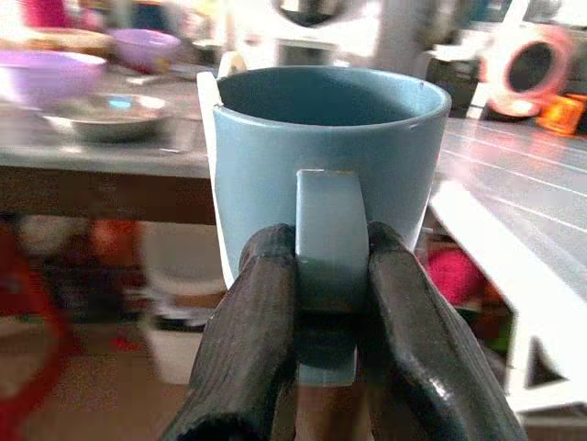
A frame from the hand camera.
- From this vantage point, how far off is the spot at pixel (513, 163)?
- 49.4 cm
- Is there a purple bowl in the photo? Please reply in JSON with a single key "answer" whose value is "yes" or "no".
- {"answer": "yes"}
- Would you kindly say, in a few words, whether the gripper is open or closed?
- Closed on a handle
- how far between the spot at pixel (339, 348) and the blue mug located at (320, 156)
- 4.2 cm
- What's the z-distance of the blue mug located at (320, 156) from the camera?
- 8.5 cm
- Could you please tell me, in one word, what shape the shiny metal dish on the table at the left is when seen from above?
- Round
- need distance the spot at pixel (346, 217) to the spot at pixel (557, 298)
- 24.2 cm
